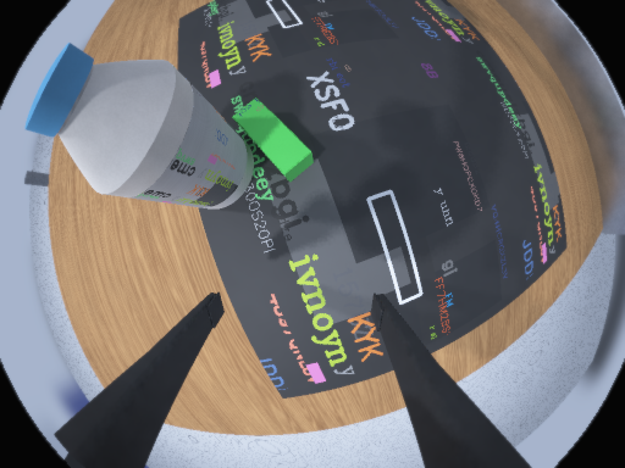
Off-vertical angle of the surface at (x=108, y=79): 34°
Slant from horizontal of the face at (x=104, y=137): 56°
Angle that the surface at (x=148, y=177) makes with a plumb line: 0°
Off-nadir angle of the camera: 3°
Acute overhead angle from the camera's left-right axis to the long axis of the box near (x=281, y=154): 49°
